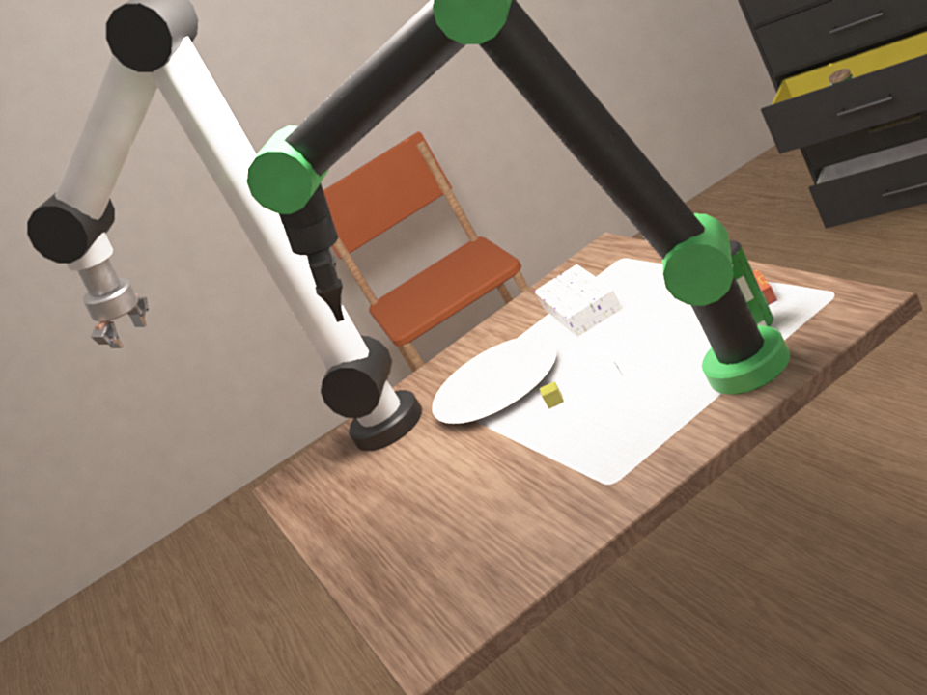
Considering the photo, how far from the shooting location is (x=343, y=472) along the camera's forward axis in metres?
1.92

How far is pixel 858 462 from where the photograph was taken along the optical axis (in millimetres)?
2528

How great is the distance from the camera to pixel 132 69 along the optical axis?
165.0 centimetres

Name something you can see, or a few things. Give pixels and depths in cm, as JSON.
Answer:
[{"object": "block", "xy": [551, 395], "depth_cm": 173.0}]

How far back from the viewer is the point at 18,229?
364.9 cm

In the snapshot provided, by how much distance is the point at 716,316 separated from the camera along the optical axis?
1482mm

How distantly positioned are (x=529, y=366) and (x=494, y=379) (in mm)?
66

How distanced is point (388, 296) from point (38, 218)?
72.96 inches

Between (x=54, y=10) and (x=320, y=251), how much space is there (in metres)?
2.42

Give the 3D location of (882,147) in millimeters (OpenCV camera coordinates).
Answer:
(1253, -600, 3385)

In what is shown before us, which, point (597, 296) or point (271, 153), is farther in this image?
point (597, 296)

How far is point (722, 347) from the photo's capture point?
150.7 cm

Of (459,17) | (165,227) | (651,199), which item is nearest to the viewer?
(459,17)

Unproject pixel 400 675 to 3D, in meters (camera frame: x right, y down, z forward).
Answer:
(-0.077, 0.397, 1.371)

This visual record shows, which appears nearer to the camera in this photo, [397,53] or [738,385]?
[397,53]

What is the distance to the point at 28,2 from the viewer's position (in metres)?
3.47

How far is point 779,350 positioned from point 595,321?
0.45 m

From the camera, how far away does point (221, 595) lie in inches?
137.55
